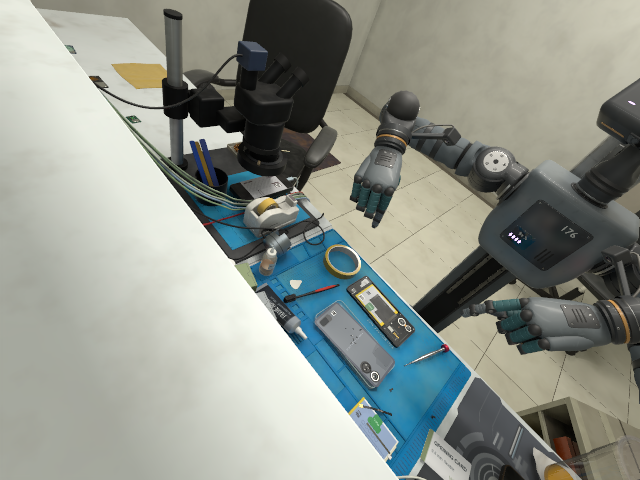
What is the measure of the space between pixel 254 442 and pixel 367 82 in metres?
3.736

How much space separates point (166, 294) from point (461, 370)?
25.29 inches

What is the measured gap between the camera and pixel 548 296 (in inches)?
77.78

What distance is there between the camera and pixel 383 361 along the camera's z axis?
0.568m

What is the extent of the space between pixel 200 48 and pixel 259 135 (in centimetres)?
202.8

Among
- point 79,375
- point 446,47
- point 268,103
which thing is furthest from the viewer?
point 446,47

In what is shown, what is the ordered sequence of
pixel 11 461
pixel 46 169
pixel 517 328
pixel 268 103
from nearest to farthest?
pixel 11 461 → pixel 46 169 → pixel 517 328 → pixel 268 103

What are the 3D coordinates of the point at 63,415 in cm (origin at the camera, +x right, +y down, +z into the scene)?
(-10.6, 7.3, 12.3)

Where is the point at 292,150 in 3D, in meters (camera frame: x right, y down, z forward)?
(-0.136, -0.442, 1.467)

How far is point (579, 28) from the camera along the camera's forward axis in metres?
2.073

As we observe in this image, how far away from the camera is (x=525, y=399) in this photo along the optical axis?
153.6cm

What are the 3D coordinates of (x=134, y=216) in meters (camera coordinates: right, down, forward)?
(-0.123, -0.016, 0.196)

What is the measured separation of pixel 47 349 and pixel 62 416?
32 millimetres

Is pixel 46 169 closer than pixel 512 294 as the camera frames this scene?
Yes

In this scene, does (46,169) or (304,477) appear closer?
(304,477)

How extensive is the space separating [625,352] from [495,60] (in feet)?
7.845

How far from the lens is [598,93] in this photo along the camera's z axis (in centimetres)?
211.9

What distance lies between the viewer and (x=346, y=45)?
1.267m

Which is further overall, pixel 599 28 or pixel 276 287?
pixel 599 28

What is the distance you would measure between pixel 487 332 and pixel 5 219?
2.050m

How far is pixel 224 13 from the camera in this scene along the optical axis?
2.070 m

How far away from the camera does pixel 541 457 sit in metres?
0.552

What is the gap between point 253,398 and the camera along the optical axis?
0.149 metres
